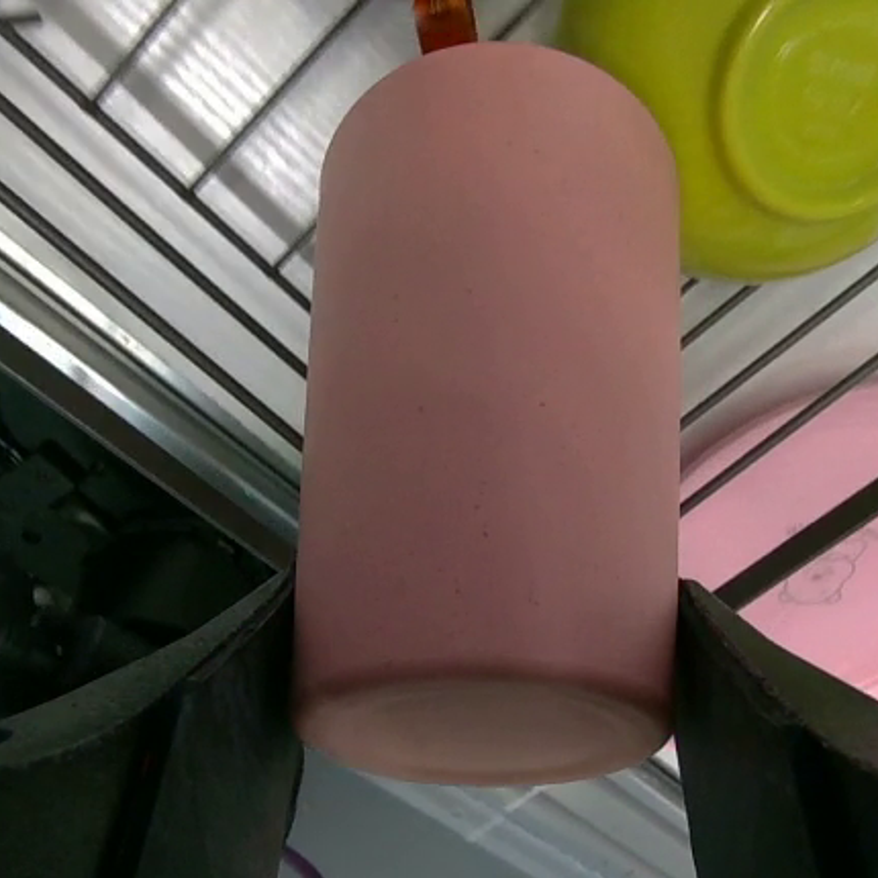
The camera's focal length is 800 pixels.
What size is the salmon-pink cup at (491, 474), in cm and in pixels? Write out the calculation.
Real size ≈ 12.4 cm
Edges: (478, 782), (510, 45)
Size in pixels = √((510 - 478)² + (782 - 45)²) = 738 px
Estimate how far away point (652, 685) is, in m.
0.117
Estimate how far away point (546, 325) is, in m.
0.119
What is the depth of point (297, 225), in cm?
25.1
